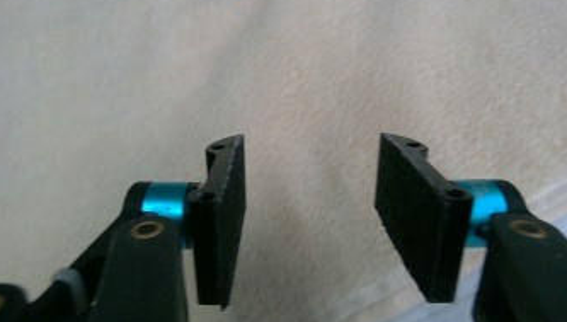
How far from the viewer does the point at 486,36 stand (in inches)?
6.98

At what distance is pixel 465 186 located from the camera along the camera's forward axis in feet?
0.270

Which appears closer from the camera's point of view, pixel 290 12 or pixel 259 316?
pixel 259 316

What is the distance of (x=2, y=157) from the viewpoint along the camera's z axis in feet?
0.512

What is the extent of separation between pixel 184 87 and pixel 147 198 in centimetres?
10.3

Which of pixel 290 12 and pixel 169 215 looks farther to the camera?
pixel 290 12

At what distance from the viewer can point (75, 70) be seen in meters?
0.179

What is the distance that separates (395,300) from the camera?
0.407 feet

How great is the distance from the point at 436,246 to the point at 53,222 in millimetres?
138

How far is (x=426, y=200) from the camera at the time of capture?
3.04 inches

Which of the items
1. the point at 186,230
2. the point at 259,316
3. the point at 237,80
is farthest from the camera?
the point at 237,80

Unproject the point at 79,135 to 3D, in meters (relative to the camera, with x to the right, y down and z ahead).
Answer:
(-0.090, -0.011, 0.160)

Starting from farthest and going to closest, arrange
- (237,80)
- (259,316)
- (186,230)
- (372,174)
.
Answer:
(237,80)
(372,174)
(259,316)
(186,230)

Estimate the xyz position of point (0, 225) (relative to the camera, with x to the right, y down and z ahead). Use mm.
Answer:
(-111, 25, 141)

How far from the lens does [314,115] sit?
16.0 centimetres

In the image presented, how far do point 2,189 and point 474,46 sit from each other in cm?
21.7

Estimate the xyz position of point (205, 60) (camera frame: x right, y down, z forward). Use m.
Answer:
(-0.038, -0.049, 0.178)

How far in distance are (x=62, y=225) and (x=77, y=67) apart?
84 mm

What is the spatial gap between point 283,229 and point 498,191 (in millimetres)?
75

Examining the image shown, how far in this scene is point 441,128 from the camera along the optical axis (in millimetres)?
154

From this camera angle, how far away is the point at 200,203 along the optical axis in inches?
2.77

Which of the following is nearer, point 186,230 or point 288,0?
point 186,230

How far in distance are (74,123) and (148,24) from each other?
66 millimetres
